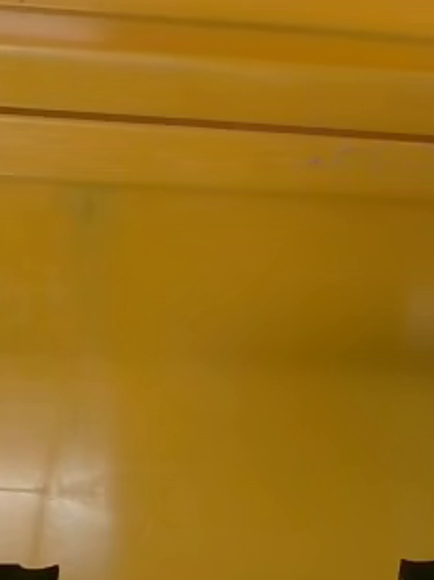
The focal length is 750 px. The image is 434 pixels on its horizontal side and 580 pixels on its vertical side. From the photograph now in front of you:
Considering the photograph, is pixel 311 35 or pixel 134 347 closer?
pixel 311 35

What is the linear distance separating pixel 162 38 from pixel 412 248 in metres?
0.109

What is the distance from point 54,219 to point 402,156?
122mm

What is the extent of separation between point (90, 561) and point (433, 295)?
0.556 feet

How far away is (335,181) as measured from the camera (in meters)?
0.181

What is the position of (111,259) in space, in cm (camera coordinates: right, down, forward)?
(-3.6, -1.1, 25.5)

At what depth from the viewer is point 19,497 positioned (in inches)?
11.50

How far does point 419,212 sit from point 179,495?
14.0 cm

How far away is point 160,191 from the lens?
0.806 feet

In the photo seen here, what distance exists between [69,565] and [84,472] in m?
0.045

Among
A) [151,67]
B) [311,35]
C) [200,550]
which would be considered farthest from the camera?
[200,550]

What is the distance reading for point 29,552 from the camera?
30.2 centimetres

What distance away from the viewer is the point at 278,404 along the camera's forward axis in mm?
278

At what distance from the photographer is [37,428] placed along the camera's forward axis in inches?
11.04

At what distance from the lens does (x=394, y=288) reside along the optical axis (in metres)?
0.261

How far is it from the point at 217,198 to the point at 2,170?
0.086 metres

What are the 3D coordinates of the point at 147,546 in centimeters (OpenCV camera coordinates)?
(-2.7, 10.0, 30.2)

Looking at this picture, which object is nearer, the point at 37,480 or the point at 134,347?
the point at 134,347

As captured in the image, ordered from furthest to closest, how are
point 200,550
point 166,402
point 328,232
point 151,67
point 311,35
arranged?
point 200,550
point 166,402
point 328,232
point 311,35
point 151,67

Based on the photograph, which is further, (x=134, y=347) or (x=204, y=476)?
(x=204, y=476)

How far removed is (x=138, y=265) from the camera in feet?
0.839

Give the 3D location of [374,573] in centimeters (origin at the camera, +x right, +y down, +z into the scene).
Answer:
(6.4, 11.5, 30.9)

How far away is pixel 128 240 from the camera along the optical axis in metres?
0.252
